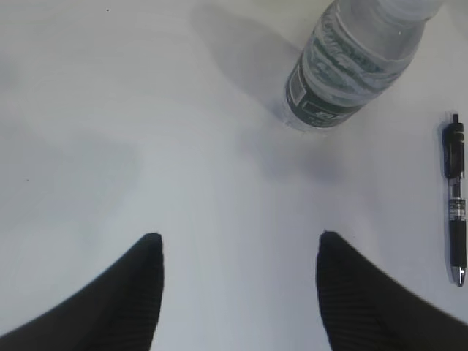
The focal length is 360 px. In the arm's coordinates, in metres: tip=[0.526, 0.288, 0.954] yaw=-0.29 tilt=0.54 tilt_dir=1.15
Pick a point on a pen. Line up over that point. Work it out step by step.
Pen: pixel (452, 134)
Going straight down, the gripper lands at: (221, 237)
Gap right in the picture ~ 0.191 m
Gap up in the picture ~ 0.086 m
Picture right, in the arm's axes = (cos(yaw), sin(yaw)) = (cos(-0.29), sin(-0.29)) = (0.958, -0.286)
Picture up, in the arm's axes = (-sin(yaw), cos(yaw)) = (0.286, 0.958)
Move = gap right * picture right + gap up * picture up = 0.191 * (0.958, -0.286) + 0.086 * (0.286, 0.958) = (0.208, 0.028) m
Target = tip + move = (0.526, 0.288) + (0.208, 0.028) = (0.734, 0.316) m
Distance to move = sqrt(0.208**2 + 0.028**2) = 0.210 m
Lined up already (within 0.02 m)? 0.210 >= 0.02, so no
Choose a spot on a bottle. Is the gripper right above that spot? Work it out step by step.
Bottle: pixel (363, 43)
Going straight down, the gripper lands at: (221, 237)
Gap right in the picture ~ 0.064 m
Gap up in the picture ~ 0.100 m
Picture right, in the arm's axes = (cos(yaw), sin(yaw)) = (cos(-0.29), sin(-0.29)) = (0.958, -0.286)
Picture up, in the arm's axes = (-sin(yaw), cos(yaw)) = (0.286, 0.958)
Move = gap right * picture right + gap up * picture up = 0.064 * (0.958, -0.286) + 0.100 * (0.286, 0.958) = (0.090, 0.077) m
Target = tip + move = (0.526, 0.288) + (0.090, 0.077) = (0.616, 0.365) m
Distance to move = sqrt(0.090**2 + 0.077**2) = 0.118 m
Lined up (within 0.02 m)? 0.118 >= 0.02, so no
